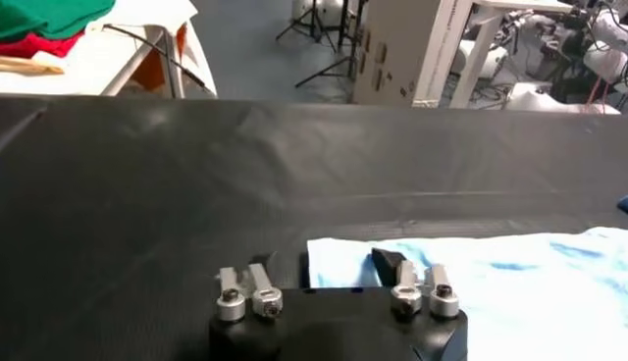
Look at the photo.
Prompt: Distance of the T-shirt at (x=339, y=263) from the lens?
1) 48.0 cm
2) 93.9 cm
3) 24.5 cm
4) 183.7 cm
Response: 3)

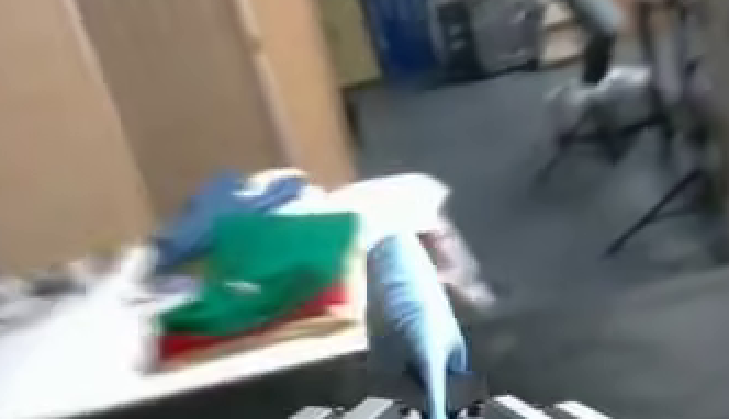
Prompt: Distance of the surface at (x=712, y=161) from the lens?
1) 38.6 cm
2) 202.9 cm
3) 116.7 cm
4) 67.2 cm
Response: 2)

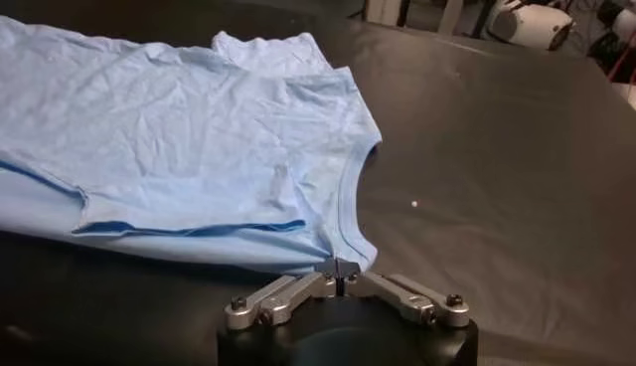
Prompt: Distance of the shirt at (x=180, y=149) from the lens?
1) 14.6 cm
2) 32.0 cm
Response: 2)

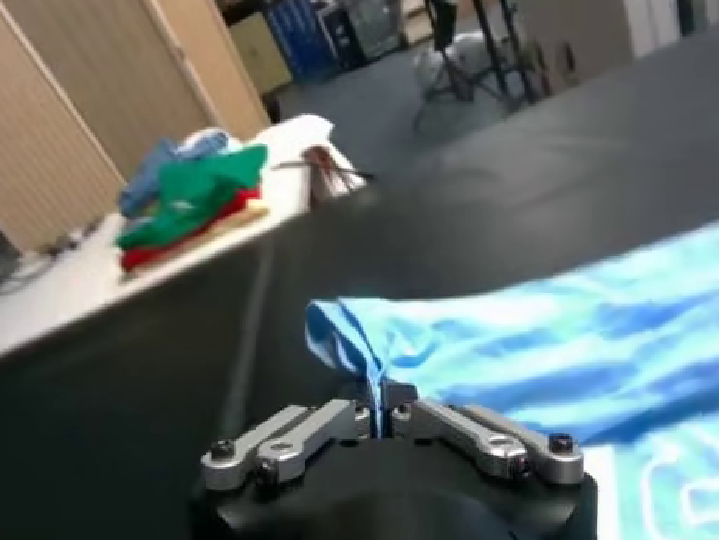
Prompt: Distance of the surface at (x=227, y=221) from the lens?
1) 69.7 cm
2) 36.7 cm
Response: 1)

